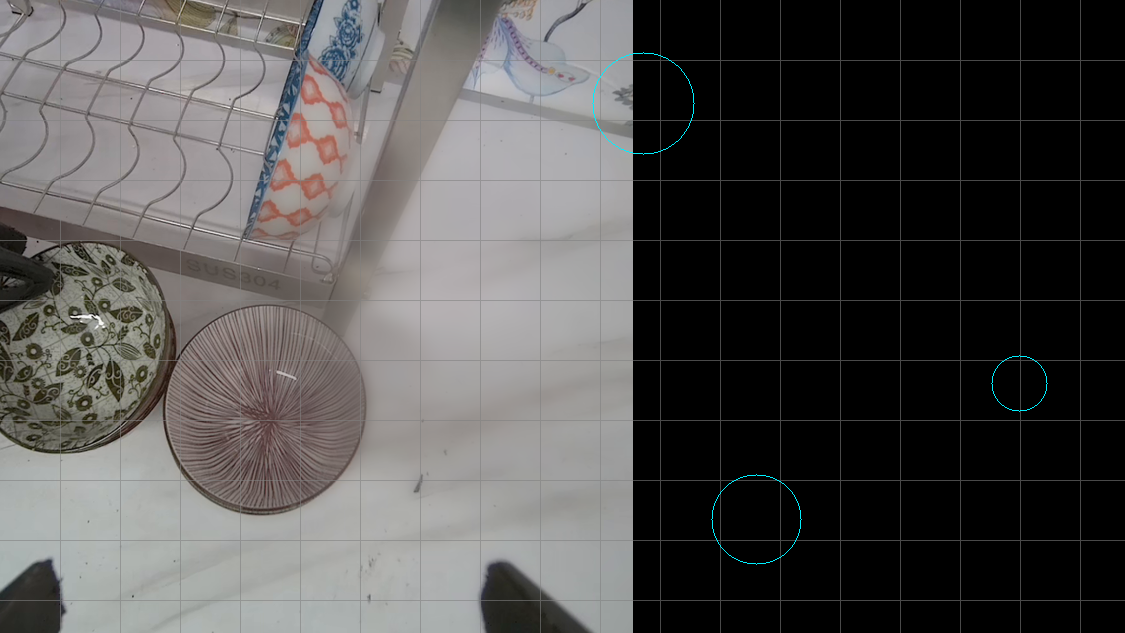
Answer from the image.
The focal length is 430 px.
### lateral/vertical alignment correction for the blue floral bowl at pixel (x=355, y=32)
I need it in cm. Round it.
7 cm to the right and 13 cm up.

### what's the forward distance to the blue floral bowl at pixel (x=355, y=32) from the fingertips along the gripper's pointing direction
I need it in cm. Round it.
Looks like 30 cm.

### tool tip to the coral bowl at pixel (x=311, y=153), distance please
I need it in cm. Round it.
Around 21 cm to the coral bowl at pixel (x=311, y=153).

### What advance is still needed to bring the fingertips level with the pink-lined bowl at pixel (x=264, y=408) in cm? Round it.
Approx. 17 cm.

